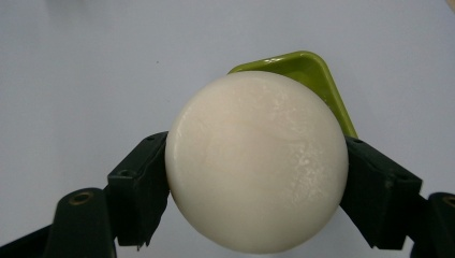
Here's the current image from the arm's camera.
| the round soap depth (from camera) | 7.3 centimeters |
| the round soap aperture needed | 5.9 centimeters |
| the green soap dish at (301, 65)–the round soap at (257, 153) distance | 16.4 centimeters |
